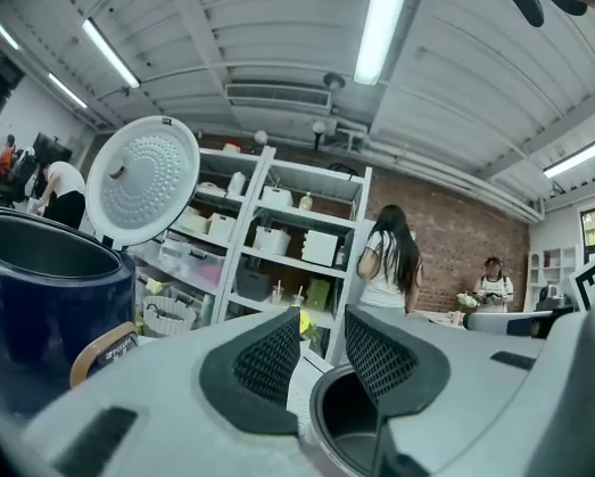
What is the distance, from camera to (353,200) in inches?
76.57

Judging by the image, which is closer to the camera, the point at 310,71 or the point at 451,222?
the point at 310,71

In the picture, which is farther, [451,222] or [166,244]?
[451,222]

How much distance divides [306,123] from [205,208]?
171.7 cm

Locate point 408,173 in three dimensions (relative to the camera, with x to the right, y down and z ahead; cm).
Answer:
(156.5, -90.7, 201.9)

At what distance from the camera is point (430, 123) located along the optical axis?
55.24 inches

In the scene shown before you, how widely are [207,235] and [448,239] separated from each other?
2958 mm

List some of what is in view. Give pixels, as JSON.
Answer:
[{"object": "rice cooker", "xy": [30, 305]}, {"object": "inner pot", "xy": [340, 432]}]

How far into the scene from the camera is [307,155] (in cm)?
217.3

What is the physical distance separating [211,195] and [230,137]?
135.8 cm

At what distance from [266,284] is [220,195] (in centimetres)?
90.5

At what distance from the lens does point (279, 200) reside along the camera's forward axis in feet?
4.886

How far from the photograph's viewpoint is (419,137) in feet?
5.526

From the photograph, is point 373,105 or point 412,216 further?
point 412,216

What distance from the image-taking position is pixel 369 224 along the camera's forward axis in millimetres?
1395

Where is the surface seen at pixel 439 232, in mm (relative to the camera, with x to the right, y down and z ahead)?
(1952, -42, 1914)

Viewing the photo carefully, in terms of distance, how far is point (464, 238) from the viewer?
6.118 ft

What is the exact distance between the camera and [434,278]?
6.096 feet
